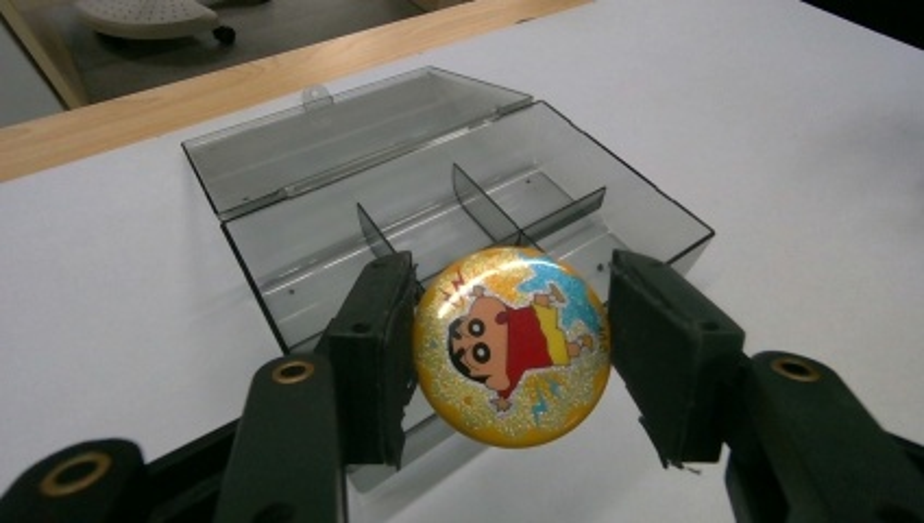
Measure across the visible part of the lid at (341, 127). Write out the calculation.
Actual span ≈ 19.4 cm
Edges: (202, 181), (466, 79)
Span in the image = √((466 − 202)² + (181 − 79)²) = 283 px
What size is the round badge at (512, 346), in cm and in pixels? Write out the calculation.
Actual span ≈ 3.6 cm
Edges: (512, 249), (512, 445)
Span in the image = 445 − 249 = 196 px
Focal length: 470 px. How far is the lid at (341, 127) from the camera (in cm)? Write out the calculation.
Depth = focal length × actual span / span in the image = 470 × 19.4 / 283 = 32.2 cm
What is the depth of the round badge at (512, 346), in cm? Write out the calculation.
Depth = focal length × actual span / span in the image = 470 × 3.6 / 196 = 8.6 cm
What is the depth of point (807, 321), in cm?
23.7
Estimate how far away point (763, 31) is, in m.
0.437
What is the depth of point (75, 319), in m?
0.220
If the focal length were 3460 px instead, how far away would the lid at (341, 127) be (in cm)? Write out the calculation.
Depth = focal length × actual span / span in the image = 3460 × 19.4 / 283 = 237.2 cm
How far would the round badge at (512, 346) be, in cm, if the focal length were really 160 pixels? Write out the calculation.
Depth = focal length × actual span / span in the image = 160 × 3.6 / 196 = 2.9 cm
